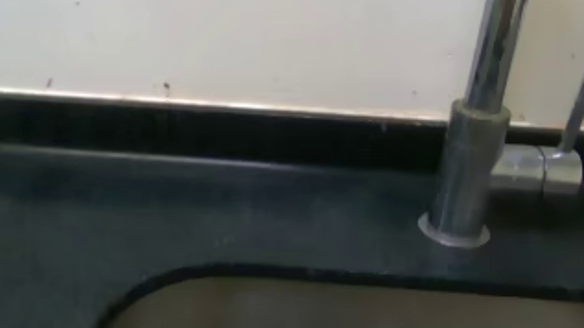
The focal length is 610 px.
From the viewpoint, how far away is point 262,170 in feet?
1.648

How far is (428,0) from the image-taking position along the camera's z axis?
0.471 m

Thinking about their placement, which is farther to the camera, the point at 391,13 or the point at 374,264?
the point at 391,13

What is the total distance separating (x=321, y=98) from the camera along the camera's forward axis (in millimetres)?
502

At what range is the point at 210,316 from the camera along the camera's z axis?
1.189 feet

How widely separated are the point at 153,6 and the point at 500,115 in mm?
267

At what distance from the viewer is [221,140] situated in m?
0.501

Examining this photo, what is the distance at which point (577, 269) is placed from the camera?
41.9 cm

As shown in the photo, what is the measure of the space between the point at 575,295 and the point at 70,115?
1.295 ft

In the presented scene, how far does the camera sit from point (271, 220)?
0.435m

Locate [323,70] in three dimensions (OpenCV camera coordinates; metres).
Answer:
(0.024, -0.075, 0.492)

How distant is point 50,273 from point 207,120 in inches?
7.32

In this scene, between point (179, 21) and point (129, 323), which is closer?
point (129, 323)

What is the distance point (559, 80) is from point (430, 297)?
23.6cm

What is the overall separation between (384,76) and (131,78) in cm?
20.7

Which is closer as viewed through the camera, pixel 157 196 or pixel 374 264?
pixel 374 264

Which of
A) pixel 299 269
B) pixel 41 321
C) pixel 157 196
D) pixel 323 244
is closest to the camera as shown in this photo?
pixel 41 321

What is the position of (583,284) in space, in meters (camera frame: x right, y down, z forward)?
(0.186, 0.078, 0.404)

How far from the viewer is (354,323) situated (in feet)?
1.211

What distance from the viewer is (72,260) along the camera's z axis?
1.225ft

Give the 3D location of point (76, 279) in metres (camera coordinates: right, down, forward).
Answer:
(-0.132, 0.070, 0.358)

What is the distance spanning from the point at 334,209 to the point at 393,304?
9.9 centimetres

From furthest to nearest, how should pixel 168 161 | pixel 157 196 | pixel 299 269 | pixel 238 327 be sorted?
pixel 168 161, pixel 157 196, pixel 299 269, pixel 238 327
